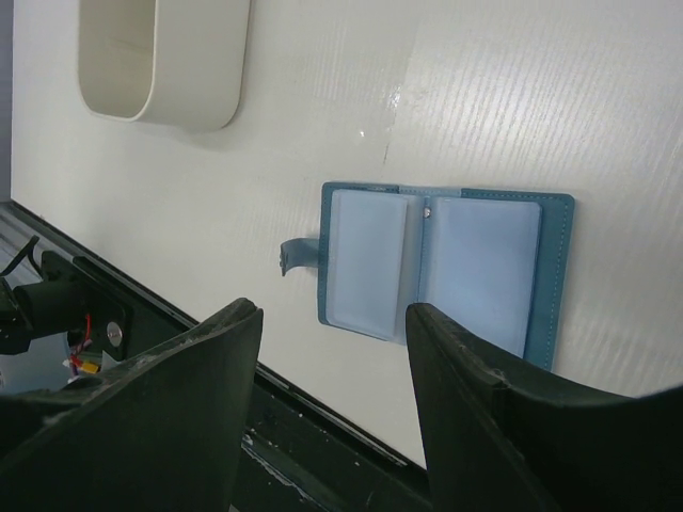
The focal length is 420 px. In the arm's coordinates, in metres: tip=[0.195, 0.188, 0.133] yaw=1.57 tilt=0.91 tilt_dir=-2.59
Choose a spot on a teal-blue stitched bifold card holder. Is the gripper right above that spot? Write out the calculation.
Teal-blue stitched bifold card holder: pixel (480, 255)
Where the gripper would land: (443, 267)
Gap right in the picture ≈ 0.021 m
Gap up in the picture ≈ 0.008 m
Picture right, in the arm's axes = (cos(yaw), sin(yaw)) = (cos(1.57), sin(1.57)) = (0.001, 1.000)
Picture up, in the arm's axes = (-sin(yaw), cos(yaw)) = (-1.000, 0.001)
Move = gap right · picture right + gap up · picture up = 0.021 · (0.001, 1.000) + 0.008 · (-1.000, 0.001) = (-0.008, 0.021) m
New position = tip + move = (0.195, 0.188) + (-0.008, 0.021) = (0.187, 0.209) m
Length of the move = √((-0.008)² + 0.021²) = 0.022 m
Lined up (within 0.02 m)? 0.022 ≥ 0.02, so no
